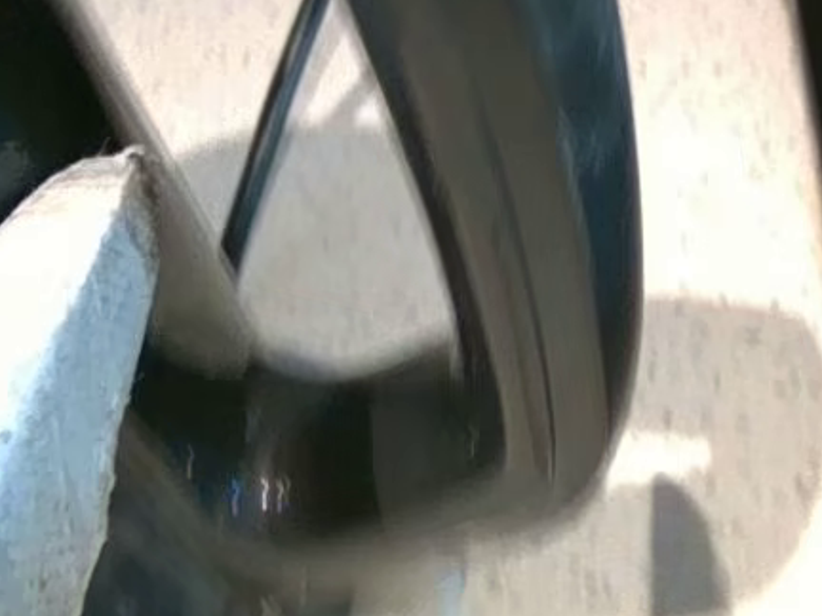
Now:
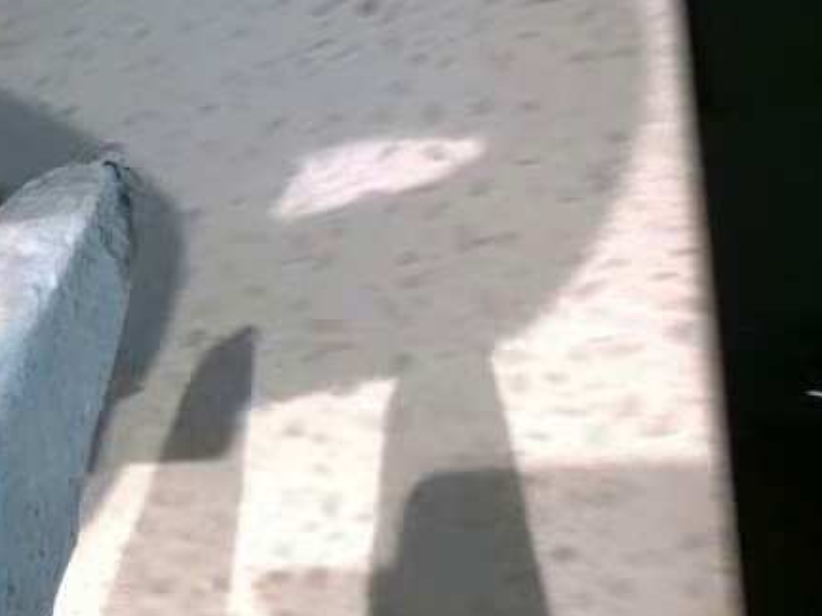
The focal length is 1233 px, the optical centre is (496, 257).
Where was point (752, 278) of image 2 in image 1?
out of view
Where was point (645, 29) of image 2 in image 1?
out of view
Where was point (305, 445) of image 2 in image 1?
out of view
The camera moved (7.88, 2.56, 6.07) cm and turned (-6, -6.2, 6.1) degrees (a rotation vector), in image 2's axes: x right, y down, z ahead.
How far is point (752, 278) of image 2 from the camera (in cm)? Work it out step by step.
Match in image 1: out of view, so can't triangulate
Estimated depth ≈ 16.9 cm
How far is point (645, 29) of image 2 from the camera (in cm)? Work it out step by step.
Match in image 1: out of view, so can't triangulate
Estimated depth ≈ 20.0 cm
